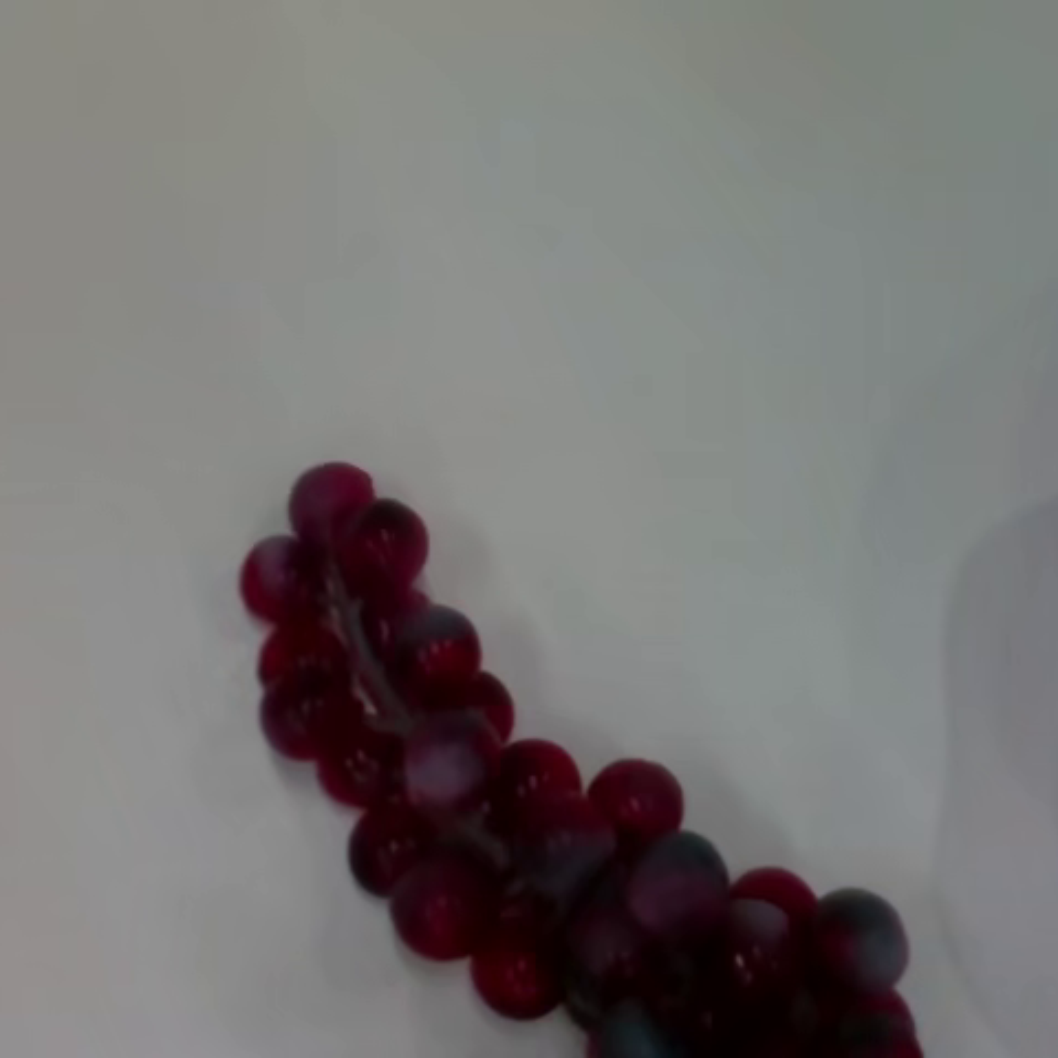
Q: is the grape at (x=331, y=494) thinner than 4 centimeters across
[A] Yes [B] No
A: A
